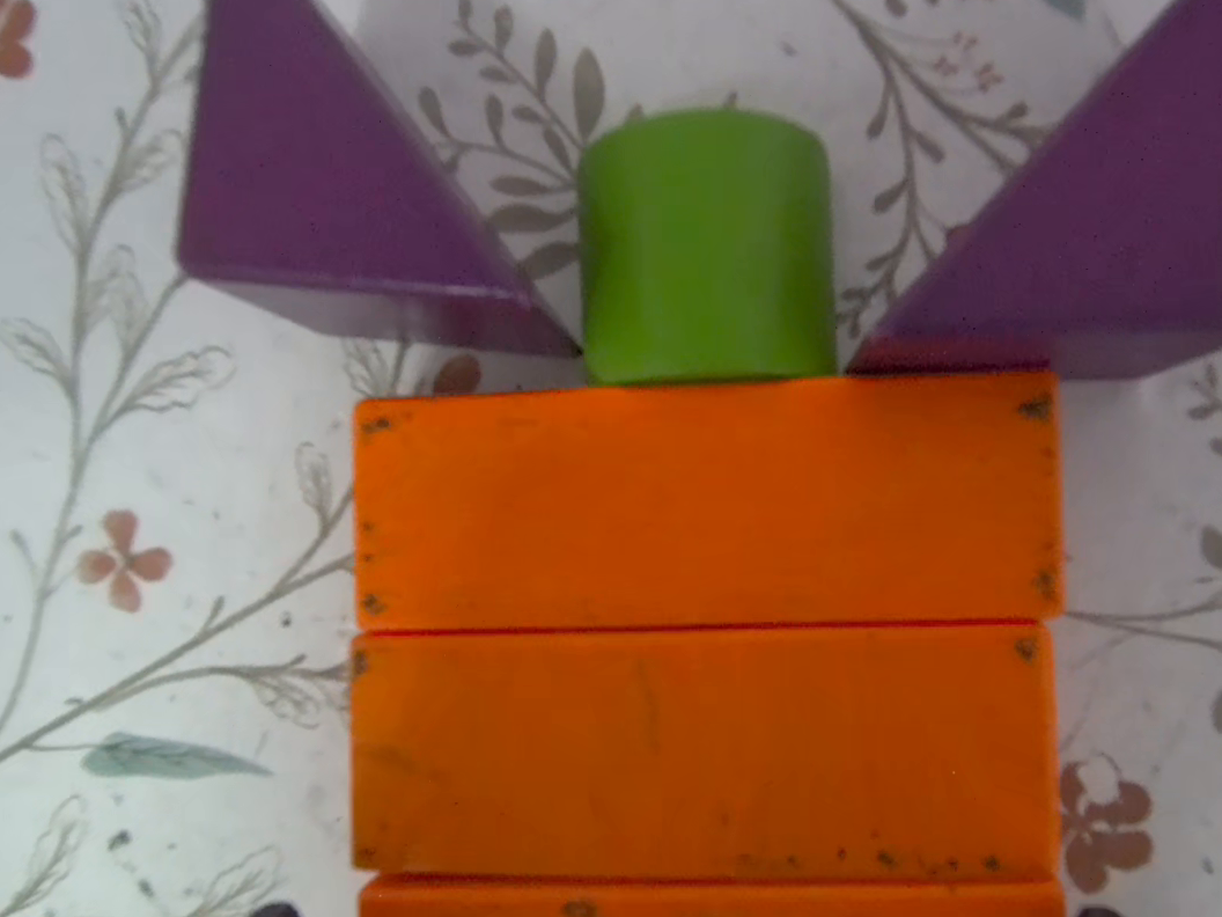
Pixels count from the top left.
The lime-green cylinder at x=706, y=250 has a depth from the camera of 95mm.
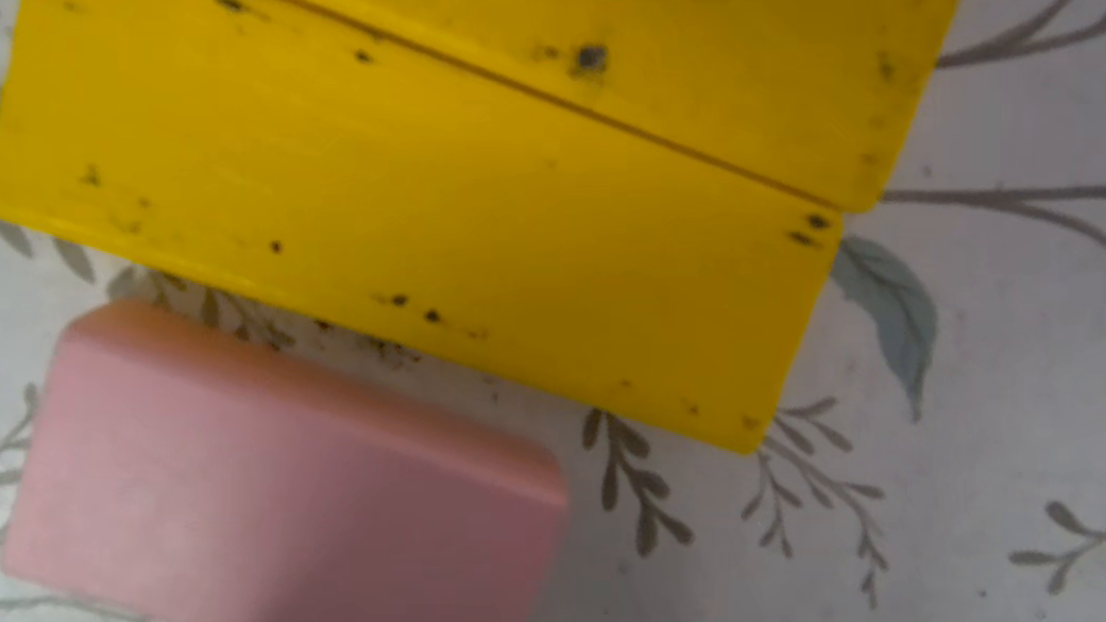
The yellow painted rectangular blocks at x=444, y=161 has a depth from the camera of 77mm.
